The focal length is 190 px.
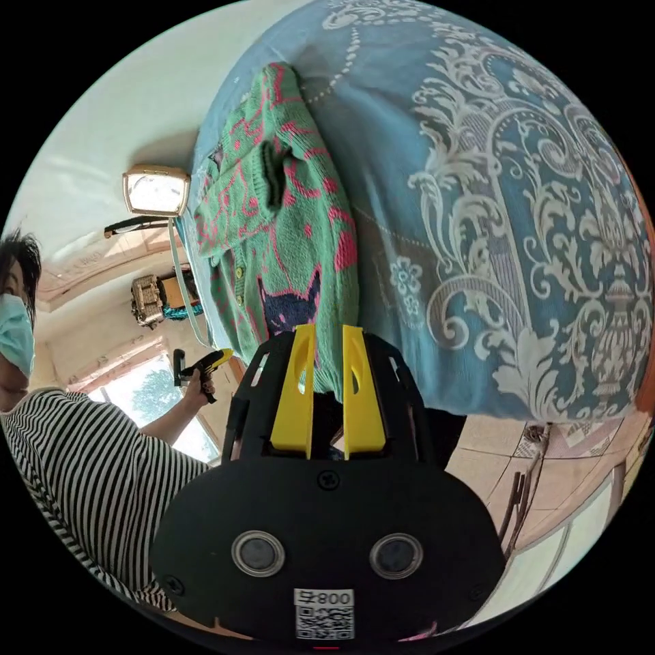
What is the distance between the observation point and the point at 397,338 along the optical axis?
188 mm

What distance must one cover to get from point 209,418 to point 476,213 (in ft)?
12.068

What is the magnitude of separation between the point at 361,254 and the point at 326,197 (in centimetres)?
6.8

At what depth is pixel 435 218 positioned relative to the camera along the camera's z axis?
0.123 metres

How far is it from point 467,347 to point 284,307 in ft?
0.840

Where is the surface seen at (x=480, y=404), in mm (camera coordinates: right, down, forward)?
(139, 67, 135)

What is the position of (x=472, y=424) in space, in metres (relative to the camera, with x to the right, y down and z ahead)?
(0.622, 0.403, 0.636)

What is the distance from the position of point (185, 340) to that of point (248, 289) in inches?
115.61

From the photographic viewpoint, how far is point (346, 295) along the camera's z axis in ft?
0.622

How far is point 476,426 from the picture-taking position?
2.036ft

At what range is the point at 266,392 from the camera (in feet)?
0.244

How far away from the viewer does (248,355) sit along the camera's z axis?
1.615 ft

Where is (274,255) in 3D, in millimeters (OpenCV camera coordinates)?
(-79, -109, 251)

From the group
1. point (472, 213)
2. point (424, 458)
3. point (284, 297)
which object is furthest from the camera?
point (284, 297)

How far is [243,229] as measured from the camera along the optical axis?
273 mm

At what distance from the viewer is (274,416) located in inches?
2.64

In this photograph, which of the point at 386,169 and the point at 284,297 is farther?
the point at 284,297

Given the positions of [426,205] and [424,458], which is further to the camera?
[426,205]

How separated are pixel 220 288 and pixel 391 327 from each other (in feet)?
1.748

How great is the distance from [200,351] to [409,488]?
130.85 inches

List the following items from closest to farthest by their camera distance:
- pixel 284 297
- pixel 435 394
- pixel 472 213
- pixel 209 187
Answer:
1. pixel 472 213
2. pixel 435 394
3. pixel 284 297
4. pixel 209 187

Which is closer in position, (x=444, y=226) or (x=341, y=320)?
(x=444, y=226)

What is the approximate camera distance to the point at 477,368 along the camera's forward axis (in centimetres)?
13.4
